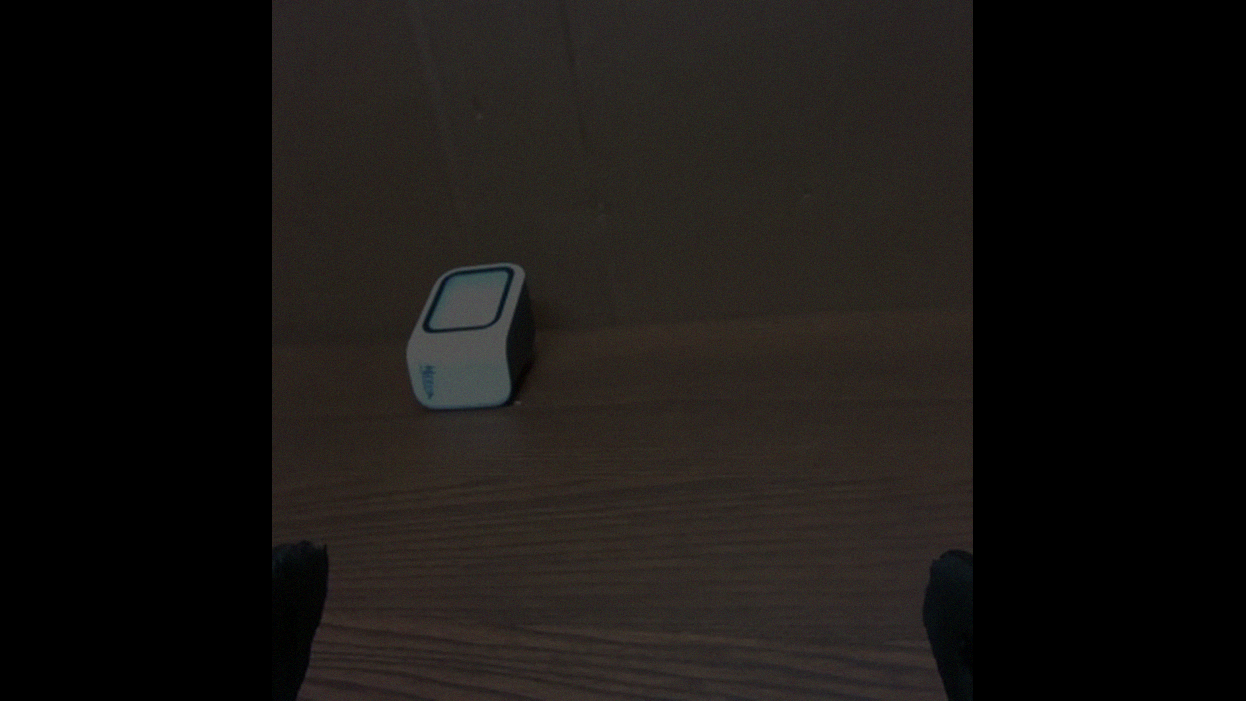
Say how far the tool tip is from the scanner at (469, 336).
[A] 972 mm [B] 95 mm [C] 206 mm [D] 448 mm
[D] 448 mm

